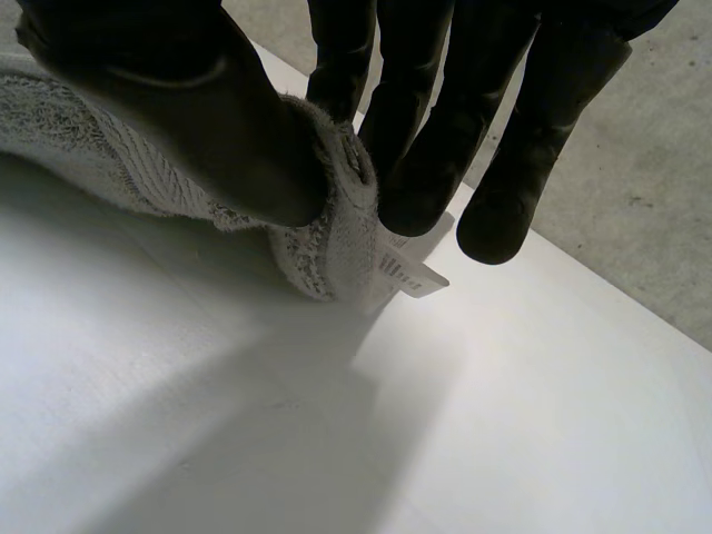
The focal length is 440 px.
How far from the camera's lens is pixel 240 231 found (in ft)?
0.84

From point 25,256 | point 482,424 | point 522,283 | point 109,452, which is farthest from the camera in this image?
point 522,283

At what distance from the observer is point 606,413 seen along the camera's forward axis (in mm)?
298

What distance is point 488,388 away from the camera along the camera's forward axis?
9.96 inches

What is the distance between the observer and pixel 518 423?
0.792ft

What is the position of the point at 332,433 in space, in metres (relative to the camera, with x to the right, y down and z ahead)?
(-0.008, 0.068, 0.176)

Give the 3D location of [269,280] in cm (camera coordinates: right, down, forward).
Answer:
(-4.4, 0.9, 23.4)

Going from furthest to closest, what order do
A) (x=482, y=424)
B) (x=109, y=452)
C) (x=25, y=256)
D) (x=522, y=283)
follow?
(x=522, y=283), (x=482, y=424), (x=25, y=256), (x=109, y=452)

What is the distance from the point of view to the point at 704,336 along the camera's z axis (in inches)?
22.33

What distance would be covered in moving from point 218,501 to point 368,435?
2.72 inches

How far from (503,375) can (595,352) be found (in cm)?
15.2

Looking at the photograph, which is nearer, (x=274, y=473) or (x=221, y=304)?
(x=274, y=473)

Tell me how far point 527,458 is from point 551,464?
0.052 ft

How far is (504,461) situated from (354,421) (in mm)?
83

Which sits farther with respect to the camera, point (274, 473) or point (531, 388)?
point (531, 388)

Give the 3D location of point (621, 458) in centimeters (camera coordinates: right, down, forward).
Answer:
(16.2, 11.8, 26.2)

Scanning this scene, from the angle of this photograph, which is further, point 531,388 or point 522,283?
point 522,283

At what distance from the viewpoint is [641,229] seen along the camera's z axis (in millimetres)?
572

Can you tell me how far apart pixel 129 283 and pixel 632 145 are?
1.986 feet

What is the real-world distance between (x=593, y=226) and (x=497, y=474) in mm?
499

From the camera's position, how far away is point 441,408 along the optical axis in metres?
0.22

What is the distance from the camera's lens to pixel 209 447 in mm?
147

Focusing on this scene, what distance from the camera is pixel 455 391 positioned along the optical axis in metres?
0.24
